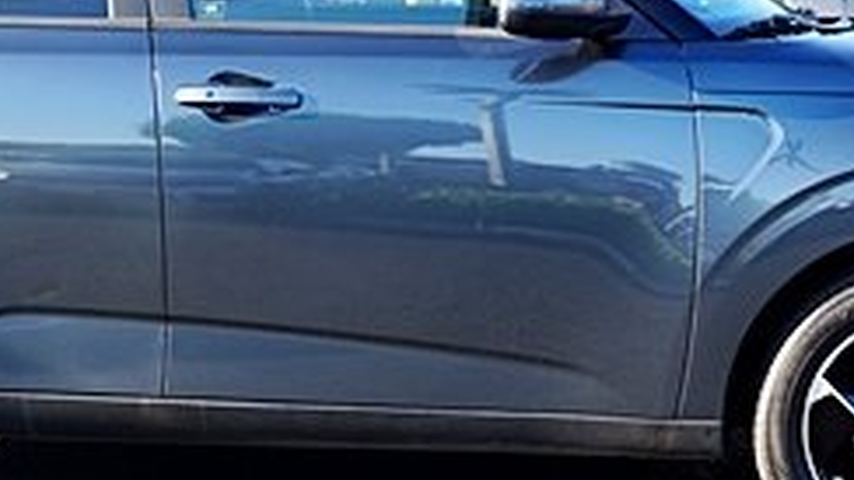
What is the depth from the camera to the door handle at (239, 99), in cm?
457.2
